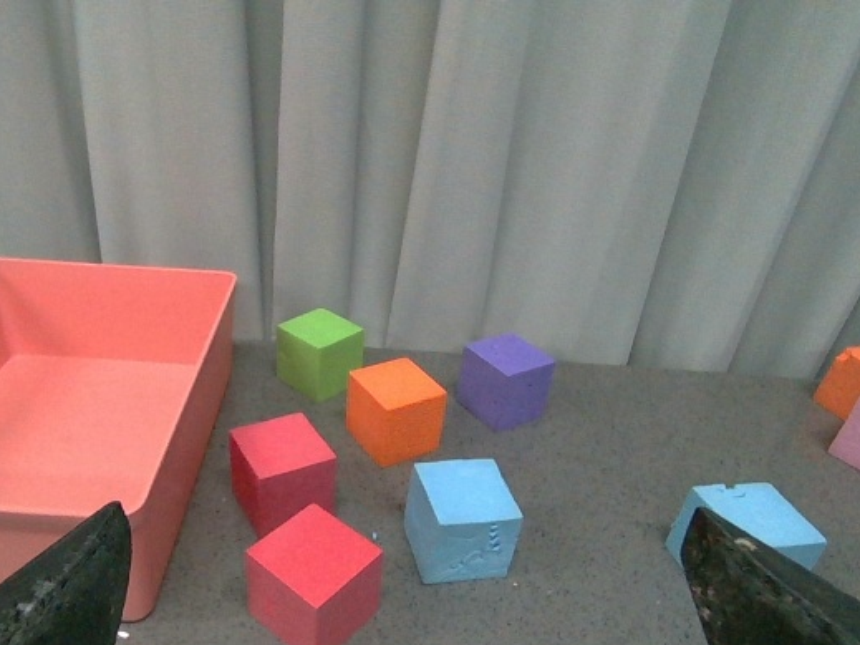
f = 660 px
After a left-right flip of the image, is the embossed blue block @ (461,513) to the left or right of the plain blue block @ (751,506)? Right
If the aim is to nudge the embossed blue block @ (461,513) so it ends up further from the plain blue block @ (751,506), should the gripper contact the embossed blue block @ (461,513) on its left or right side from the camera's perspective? Right
